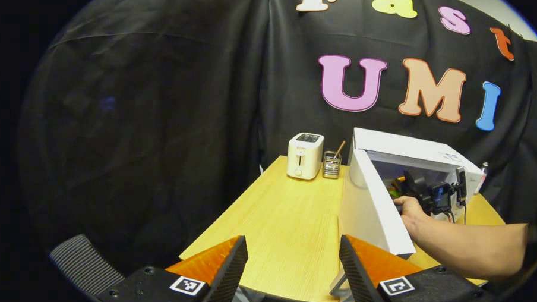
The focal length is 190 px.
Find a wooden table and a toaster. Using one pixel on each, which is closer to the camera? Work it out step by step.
Wooden table: pixel (277, 229), depth: about 45.5 cm
Toaster: pixel (304, 155), depth: about 68.0 cm
Compare the depths: 45.5 < 68.0
Closer to the camera: wooden table
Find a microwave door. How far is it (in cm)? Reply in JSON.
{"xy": [372, 205], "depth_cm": 24.2}
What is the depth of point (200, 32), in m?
0.441
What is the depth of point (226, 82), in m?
0.632
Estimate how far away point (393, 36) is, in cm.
61.9
